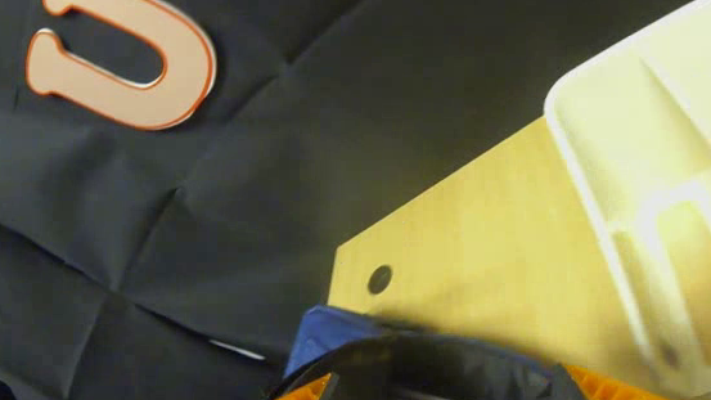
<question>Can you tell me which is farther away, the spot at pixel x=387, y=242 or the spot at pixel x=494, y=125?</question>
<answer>The spot at pixel x=387, y=242.</answer>
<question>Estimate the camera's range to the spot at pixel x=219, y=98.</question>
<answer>Estimated at 0.490 meters.</answer>
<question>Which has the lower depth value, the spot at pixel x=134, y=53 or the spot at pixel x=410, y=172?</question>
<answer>The spot at pixel x=134, y=53 sits closer.</answer>
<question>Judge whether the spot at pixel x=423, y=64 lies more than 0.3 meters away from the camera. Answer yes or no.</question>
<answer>Yes.</answer>
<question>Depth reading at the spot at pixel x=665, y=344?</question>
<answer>Roughly 0.238 meters.</answer>
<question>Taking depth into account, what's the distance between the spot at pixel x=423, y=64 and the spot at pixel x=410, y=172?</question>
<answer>Straight line: 0.205 meters.</answer>
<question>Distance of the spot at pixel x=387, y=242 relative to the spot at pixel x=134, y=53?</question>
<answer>It comes to 0.487 meters.</answer>
